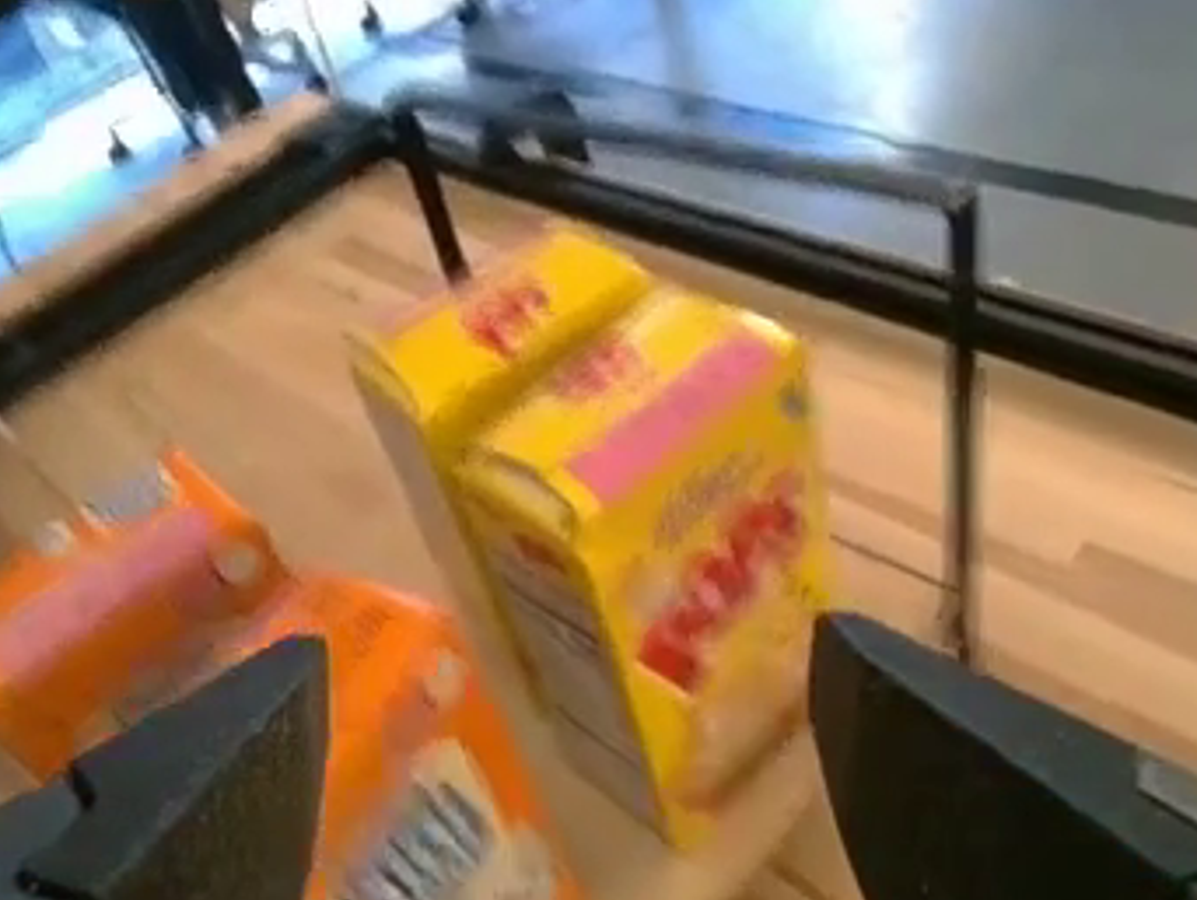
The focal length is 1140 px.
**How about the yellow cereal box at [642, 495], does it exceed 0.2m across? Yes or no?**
no

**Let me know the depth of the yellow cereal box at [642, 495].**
The yellow cereal box at [642, 495] sits about 235mm away.

